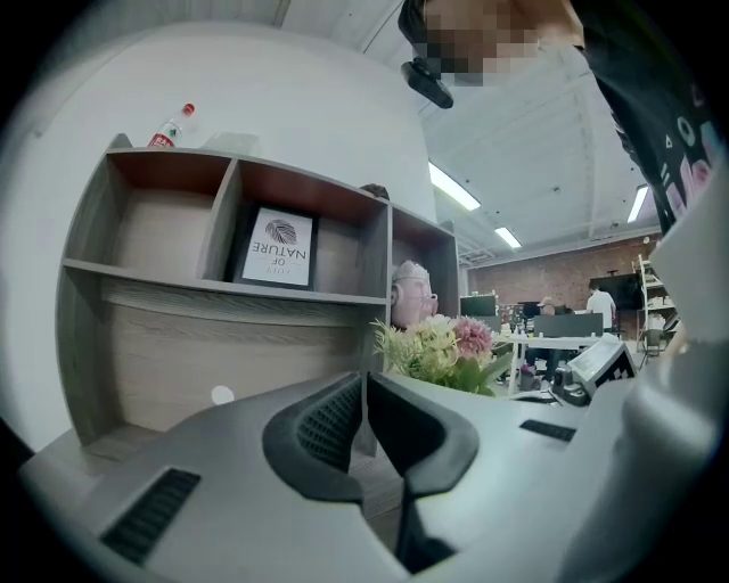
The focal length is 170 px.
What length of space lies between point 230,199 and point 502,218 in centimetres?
389.5

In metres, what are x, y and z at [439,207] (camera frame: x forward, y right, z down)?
(2.612, 1.275, -1.431)

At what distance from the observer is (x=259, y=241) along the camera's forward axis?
12.04 inches

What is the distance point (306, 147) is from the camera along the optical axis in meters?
0.393

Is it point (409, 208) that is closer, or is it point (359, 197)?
point (359, 197)

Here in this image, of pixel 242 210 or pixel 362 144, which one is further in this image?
pixel 362 144

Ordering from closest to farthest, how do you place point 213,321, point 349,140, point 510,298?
point 213,321 → point 349,140 → point 510,298

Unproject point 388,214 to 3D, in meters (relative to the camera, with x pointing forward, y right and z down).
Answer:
(0.347, 0.054, -0.165)

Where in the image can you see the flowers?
(439, 347)

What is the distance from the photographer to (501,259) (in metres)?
3.725

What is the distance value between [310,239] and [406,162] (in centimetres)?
56.9

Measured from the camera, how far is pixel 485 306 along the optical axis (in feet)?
6.883

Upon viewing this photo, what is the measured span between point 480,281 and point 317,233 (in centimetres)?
508.8

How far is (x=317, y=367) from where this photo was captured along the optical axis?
36.9 cm

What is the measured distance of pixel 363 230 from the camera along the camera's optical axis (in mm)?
423

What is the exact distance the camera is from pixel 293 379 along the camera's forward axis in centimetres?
34.0

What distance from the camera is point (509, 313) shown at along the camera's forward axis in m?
1.959

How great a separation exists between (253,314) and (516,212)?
3.867 metres
